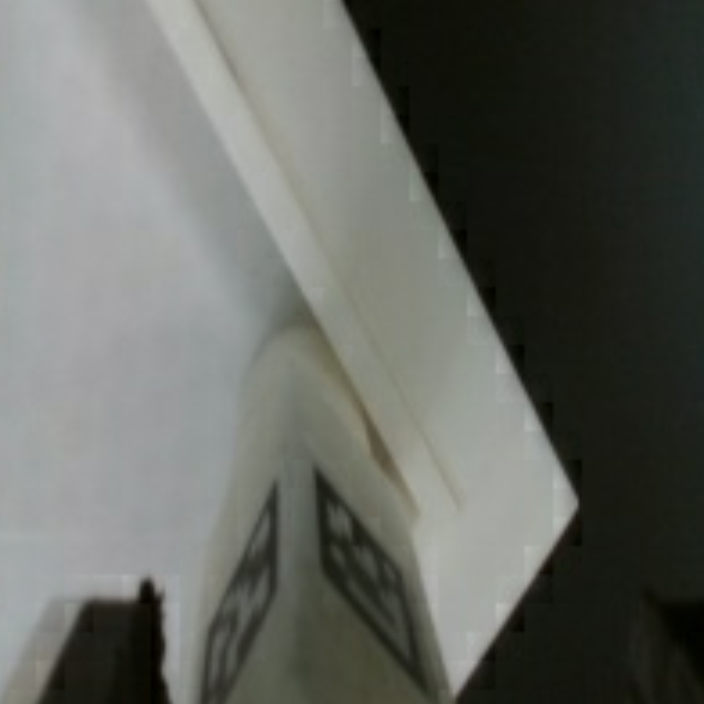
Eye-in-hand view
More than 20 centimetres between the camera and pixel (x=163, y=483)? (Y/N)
N
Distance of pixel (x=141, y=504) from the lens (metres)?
0.149 metres
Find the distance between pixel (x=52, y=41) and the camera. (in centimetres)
12.9 centimetres
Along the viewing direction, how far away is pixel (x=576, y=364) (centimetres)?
15.9 centimetres
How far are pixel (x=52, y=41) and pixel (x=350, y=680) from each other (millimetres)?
109 millimetres
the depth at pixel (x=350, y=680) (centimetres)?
7.0 centimetres
